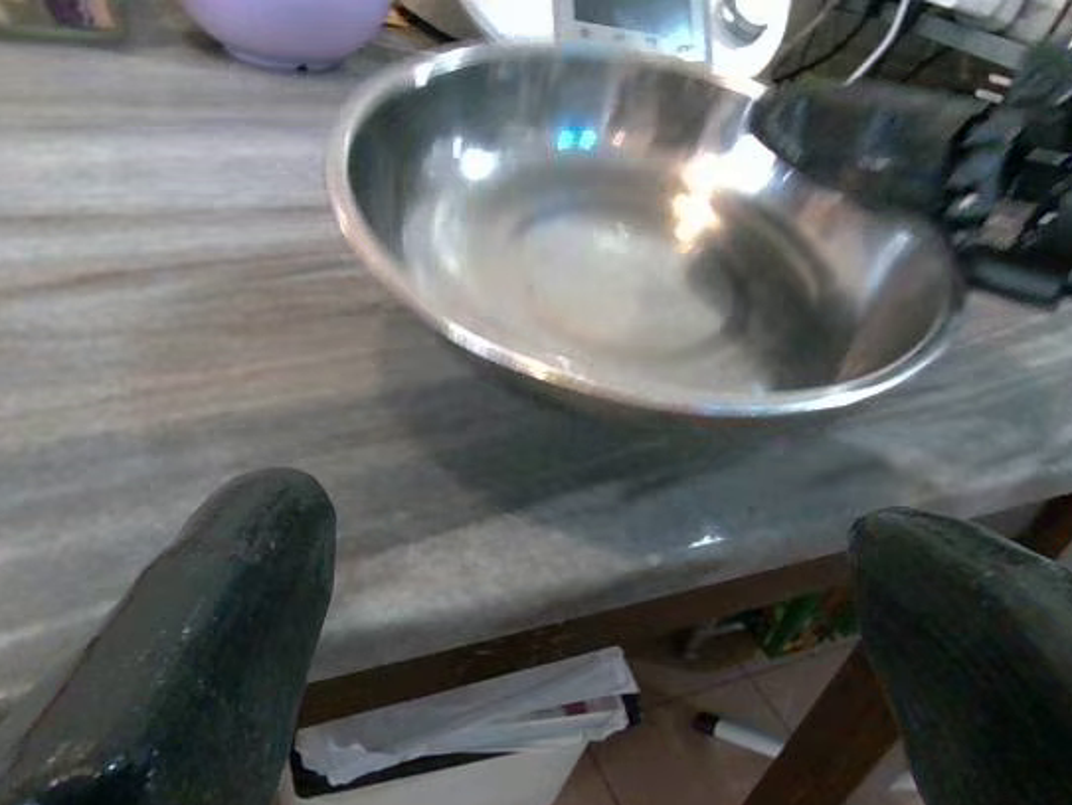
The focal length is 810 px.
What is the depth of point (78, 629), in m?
0.142
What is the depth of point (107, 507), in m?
0.164
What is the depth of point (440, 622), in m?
0.166
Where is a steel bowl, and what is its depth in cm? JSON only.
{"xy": [580, 212], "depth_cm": 26.0}
